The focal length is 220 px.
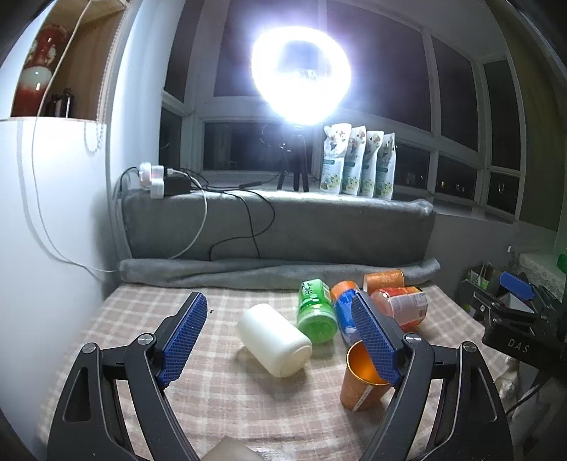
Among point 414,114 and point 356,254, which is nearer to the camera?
point 356,254

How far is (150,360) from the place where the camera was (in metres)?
0.06

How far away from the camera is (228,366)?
270mm

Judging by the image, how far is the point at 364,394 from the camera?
0.17 m

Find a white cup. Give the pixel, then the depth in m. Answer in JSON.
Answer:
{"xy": [273, 339], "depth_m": 0.254}

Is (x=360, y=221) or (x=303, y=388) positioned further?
(x=360, y=221)

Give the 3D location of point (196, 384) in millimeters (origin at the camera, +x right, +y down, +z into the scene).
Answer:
(-112, 199, 229)

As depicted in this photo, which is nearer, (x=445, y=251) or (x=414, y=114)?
(x=445, y=251)

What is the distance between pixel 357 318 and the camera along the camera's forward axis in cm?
10.1

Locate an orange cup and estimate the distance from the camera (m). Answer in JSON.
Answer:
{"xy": [361, 387], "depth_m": 0.171}

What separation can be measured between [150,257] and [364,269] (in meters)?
0.52

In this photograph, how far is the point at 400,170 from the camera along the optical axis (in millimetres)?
1267

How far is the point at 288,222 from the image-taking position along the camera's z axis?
1.578 feet

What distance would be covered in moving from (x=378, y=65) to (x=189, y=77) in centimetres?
118.9

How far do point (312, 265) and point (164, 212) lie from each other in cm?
36.2

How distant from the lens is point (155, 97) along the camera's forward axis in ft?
1.83

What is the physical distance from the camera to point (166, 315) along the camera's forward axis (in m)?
0.35

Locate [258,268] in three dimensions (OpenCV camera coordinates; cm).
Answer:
(-4.6, 7.1, 48.2)

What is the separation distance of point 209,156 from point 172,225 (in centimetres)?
84.5
